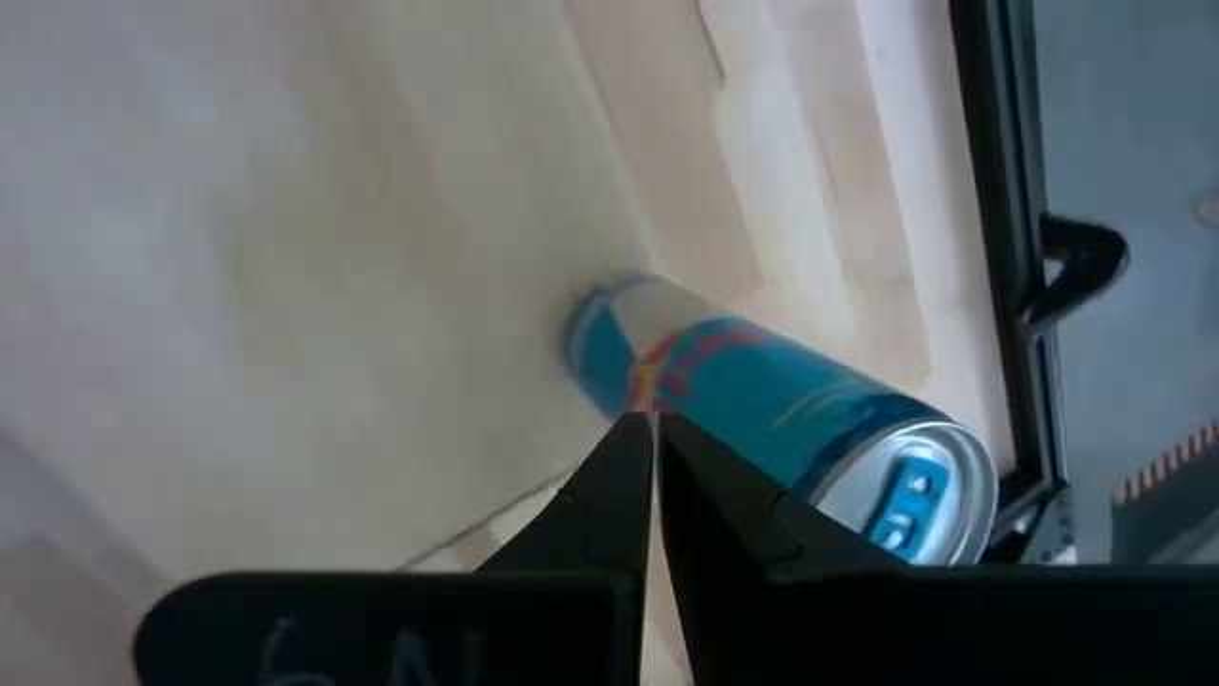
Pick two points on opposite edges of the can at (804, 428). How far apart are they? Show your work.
True size ~ 13.7 cm
Edge pixels: (574, 317), (991, 518)
Apparent size = sqrt((991 - 574)**2 + (518 - 317)**2) = 463 px
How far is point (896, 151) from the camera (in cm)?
31.2
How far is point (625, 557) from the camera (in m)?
0.060
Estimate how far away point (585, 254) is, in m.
0.223
